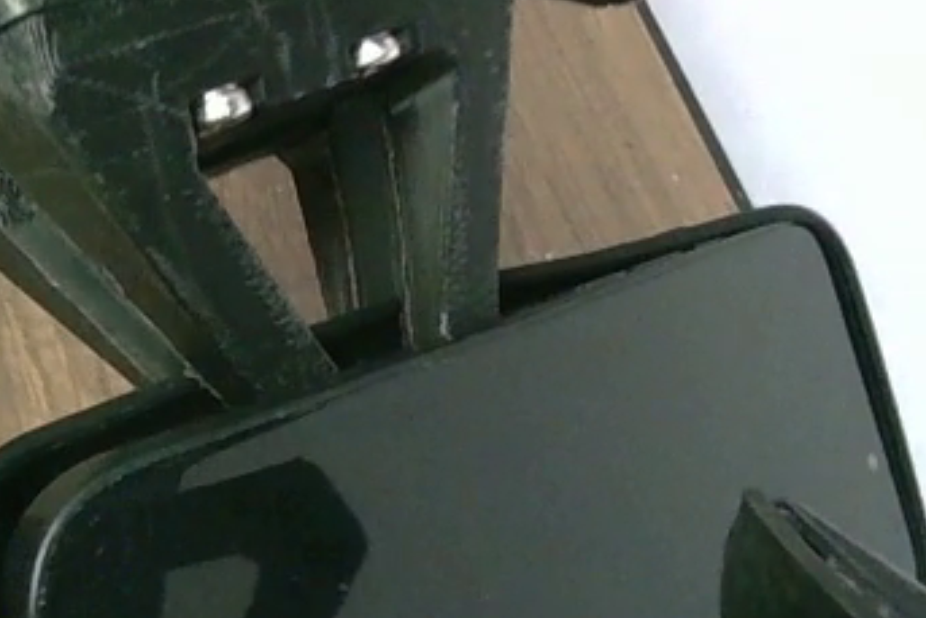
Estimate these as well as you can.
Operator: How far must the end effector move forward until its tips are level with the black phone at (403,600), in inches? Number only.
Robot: 0.5
